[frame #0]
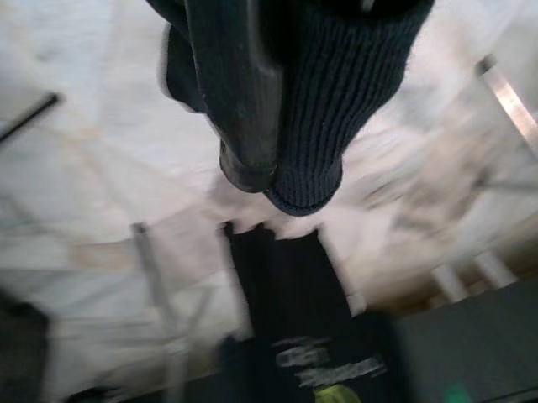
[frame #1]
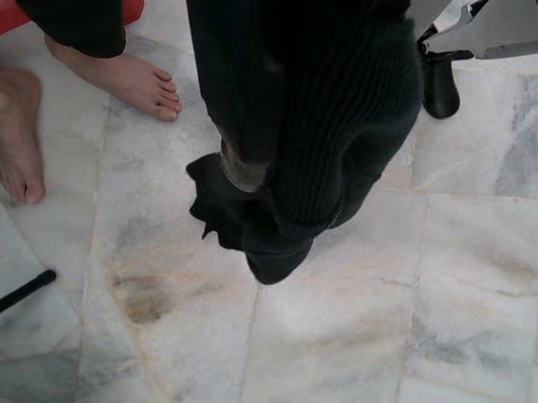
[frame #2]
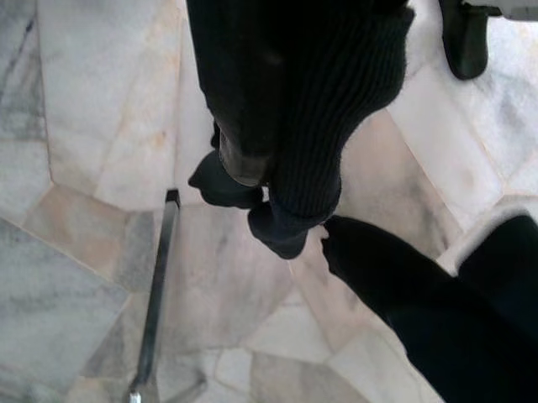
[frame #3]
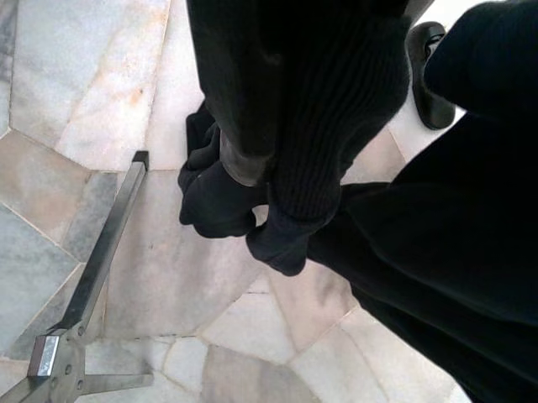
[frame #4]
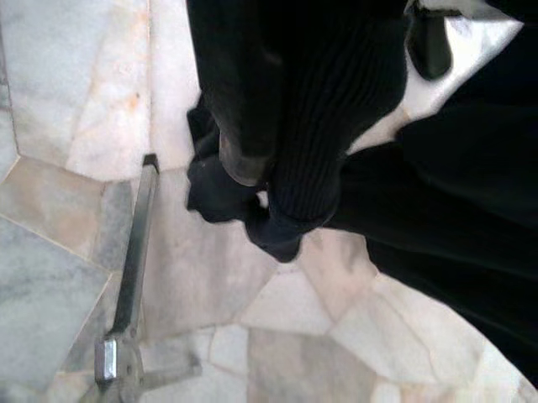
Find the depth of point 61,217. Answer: 60.4 cm.
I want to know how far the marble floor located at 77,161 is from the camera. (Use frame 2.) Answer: 62.6 cm.
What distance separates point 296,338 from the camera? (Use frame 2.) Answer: 71.4 cm.
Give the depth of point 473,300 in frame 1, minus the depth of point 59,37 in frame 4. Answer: 10.3 cm.
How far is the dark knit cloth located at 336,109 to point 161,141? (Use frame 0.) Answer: 84.8 cm.
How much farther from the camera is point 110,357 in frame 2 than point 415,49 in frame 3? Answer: 9.3 cm.
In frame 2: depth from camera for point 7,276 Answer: 65.9 cm.
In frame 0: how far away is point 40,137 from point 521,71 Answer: 127.1 cm.
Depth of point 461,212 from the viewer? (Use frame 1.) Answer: 66.8 cm.
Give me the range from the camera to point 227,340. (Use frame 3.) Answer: 64.3 cm.
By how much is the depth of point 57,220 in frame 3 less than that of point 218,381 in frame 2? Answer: 13.0 cm.
